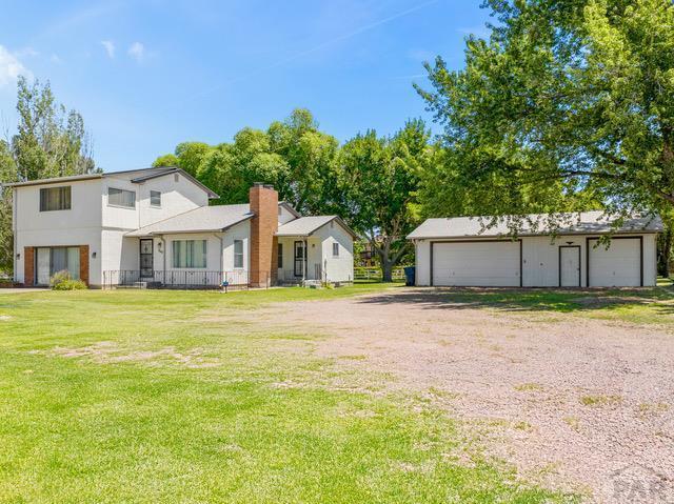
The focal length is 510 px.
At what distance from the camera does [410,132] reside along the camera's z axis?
132 feet

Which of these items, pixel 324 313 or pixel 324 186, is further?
pixel 324 186

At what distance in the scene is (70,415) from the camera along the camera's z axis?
4.94m

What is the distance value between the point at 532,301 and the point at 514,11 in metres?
11.7

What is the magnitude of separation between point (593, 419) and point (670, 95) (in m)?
14.1

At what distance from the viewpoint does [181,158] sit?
5206 cm

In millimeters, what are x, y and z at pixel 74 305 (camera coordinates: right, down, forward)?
(-8631, 1764, 16906)

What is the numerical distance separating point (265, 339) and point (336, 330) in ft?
6.17

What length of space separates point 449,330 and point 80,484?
28.1 ft

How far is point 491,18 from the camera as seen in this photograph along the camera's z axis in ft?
69.6

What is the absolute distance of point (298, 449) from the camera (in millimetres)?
4098

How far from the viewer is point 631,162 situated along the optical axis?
51.5 ft

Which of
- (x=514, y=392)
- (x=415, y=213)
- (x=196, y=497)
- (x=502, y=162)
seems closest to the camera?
(x=196, y=497)

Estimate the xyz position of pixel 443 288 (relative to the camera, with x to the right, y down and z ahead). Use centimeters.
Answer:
(574, 198, 2766)

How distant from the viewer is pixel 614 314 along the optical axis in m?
14.1

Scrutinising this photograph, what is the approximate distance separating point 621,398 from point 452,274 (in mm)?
23982

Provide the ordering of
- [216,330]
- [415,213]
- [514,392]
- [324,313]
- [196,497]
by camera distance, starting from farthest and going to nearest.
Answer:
[415,213], [324,313], [216,330], [514,392], [196,497]

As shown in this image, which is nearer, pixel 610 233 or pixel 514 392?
pixel 514 392

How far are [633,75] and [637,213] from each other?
728 cm

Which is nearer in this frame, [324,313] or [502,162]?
[324,313]

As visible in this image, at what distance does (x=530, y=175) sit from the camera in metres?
20.6

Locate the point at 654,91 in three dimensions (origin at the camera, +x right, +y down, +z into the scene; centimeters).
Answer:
(957, -486, 1552)

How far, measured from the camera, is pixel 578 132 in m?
16.9
